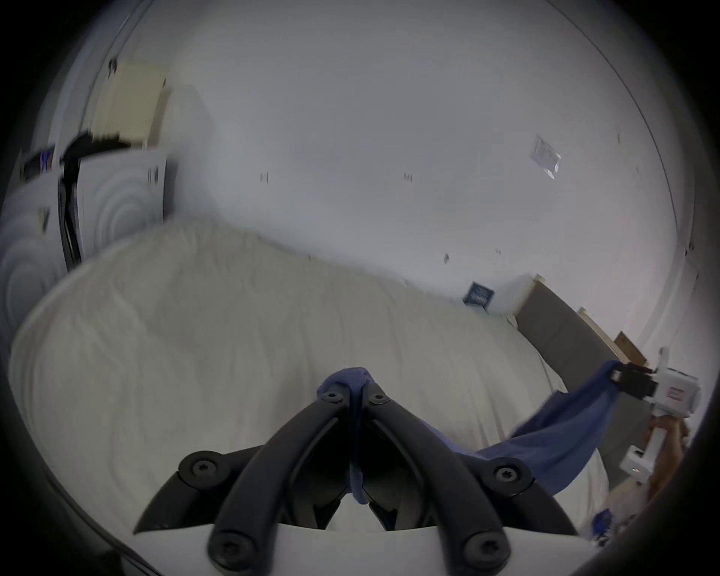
Operator: Is pixel (387, 384) located more distant from the camera compared to pixel (289, 190)?
Options: No | Yes
Robot: No
Operator: I need to know: is pixel (354, 300) nearer the camera than pixel (305, 237) is?
Options: Yes | No
Robot: Yes
Operator: I'm wondering how far pixel (212, 132) is from pixel (354, 300).
Options: 29.7 inches | 44.8 inches
Robot: 44.8 inches
Operator: Tell me the distance between pixel (305, 237) and pixel (479, 129).
Options: 58.1 inches | 39.8 inches
Robot: 39.8 inches
Operator: Which of pixel (212, 132) and pixel (192, 260) is at the greater distance from the camera?
Options: pixel (212, 132) | pixel (192, 260)
Robot: pixel (212, 132)
Operator: Q: distance between pixel (387, 384) and pixel (192, 260)?
Options: 16.7 inches | 28.5 inches
Robot: 28.5 inches
Operator: Give the depth of pixel (479, 129) relative to the camera.
Options: 15.2 inches | 8.1 inches | 52.7 inches | 28.3 inches
Robot: 28.3 inches
